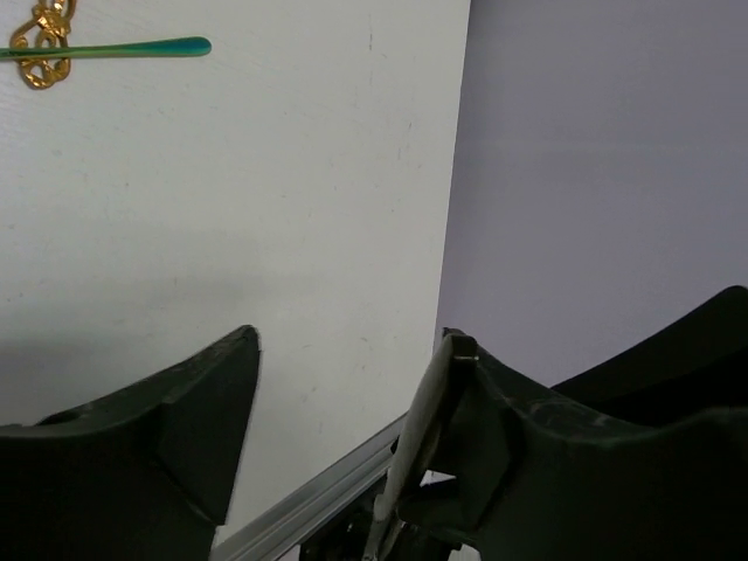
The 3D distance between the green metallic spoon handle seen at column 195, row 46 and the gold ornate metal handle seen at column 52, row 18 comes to 0.088 metres.
